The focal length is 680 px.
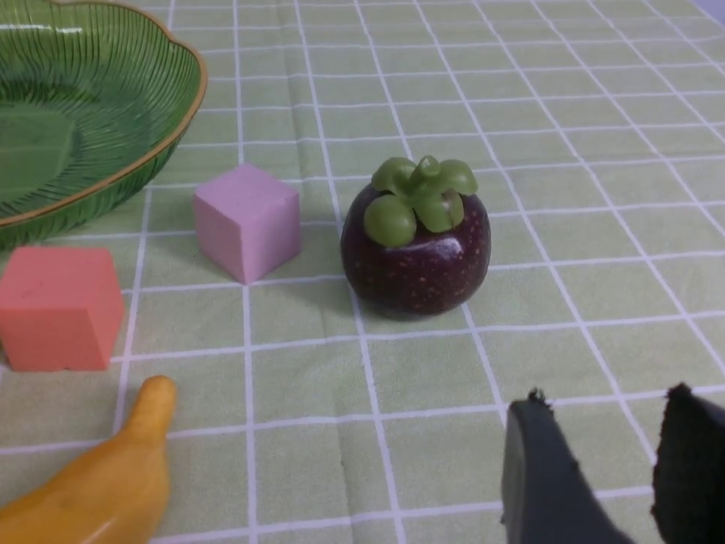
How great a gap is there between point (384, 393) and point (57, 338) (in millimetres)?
126

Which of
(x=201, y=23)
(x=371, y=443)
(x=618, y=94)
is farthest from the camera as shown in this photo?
(x=201, y=23)

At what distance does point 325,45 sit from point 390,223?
0.891 ft

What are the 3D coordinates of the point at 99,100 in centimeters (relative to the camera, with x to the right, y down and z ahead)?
(-15.9, -10.4, 41.3)

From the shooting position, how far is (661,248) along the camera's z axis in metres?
0.340

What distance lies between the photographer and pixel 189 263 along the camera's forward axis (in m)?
0.314

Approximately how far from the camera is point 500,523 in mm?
228

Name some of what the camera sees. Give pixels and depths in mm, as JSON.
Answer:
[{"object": "banana", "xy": [91, 483], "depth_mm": 193}]

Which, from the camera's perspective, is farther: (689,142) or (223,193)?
(689,142)

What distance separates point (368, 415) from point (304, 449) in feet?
0.093

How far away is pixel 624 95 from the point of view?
453 millimetres

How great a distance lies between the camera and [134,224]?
0.334 m

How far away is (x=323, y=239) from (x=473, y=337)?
89 mm

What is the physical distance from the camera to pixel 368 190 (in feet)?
0.914

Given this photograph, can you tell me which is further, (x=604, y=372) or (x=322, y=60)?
(x=322, y=60)

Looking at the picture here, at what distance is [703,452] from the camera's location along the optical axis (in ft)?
0.346

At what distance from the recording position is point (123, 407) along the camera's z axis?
25.4cm

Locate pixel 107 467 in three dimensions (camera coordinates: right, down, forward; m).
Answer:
(-0.076, 0.058, 0.201)
